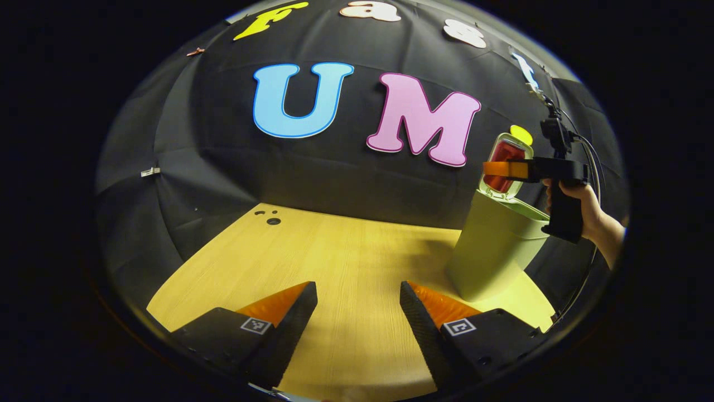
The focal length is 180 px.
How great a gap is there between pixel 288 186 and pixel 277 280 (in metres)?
0.411

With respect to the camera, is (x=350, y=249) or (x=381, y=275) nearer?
(x=381, y=275)

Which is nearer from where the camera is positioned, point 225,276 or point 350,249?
point 225,276

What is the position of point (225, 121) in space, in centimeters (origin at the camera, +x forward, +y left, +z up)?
(46.1, 49.9, 36.6)

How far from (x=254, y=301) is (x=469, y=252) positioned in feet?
1.706

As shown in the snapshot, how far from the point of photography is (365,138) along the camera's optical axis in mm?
538

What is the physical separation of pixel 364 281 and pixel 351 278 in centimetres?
3.3

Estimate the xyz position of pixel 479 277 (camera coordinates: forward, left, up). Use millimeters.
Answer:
(318, -288, -190)

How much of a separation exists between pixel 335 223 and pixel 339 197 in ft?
0.377

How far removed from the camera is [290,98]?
450mm

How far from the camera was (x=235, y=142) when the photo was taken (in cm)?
51.7

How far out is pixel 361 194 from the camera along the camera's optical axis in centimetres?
65.1

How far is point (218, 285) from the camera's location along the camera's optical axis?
0.932ft

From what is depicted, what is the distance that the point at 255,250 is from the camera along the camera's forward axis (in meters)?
0.447

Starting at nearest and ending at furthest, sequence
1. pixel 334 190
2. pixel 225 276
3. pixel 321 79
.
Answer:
pixel 225 276 < pixel 321 79 < pixel 334 190

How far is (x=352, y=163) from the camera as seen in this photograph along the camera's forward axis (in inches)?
23.13

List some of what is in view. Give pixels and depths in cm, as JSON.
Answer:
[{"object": "wooden counter", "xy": [346, 252], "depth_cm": 52.2}, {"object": "pale green bin", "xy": [490, 252], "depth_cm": 29.8}]

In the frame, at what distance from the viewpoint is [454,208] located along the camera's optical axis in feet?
2.059
